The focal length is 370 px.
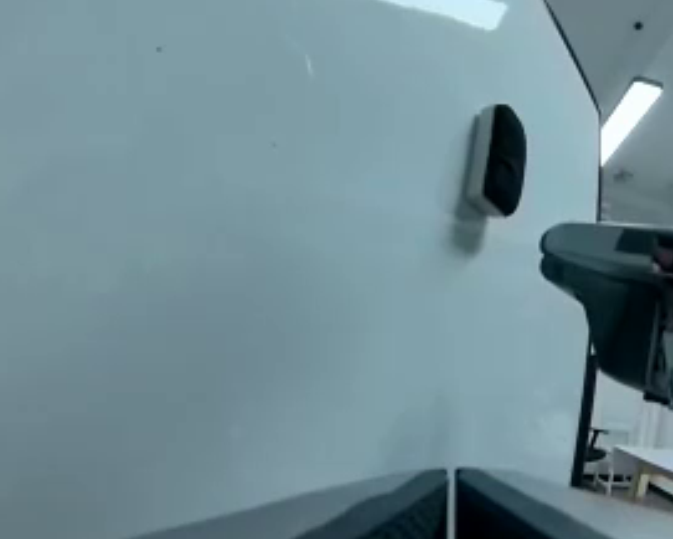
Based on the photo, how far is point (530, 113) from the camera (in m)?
0.444

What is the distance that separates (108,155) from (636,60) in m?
3.209

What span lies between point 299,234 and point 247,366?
0.270 feet

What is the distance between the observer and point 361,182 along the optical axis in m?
0.263

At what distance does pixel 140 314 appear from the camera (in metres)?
0.179

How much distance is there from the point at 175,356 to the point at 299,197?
114 millimetres

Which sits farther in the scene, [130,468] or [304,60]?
[304,60]

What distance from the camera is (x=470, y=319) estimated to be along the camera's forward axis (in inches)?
13.25

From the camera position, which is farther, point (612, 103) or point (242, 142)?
point (612, 103)

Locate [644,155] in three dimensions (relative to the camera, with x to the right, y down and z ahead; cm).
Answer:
(279.8, -115.2, 266.3)

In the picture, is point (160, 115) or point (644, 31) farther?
point (644, 31)

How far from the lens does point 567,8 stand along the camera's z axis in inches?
76.16

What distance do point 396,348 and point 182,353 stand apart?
0.495ft

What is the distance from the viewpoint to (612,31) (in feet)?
6.244

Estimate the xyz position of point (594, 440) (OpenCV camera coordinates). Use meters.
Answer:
(2.452, 1.716, 2.856)

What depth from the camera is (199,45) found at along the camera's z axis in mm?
197

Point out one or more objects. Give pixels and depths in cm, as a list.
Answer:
- eraser (500,157): 32.6 cm

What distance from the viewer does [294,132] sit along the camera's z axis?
0.232 m
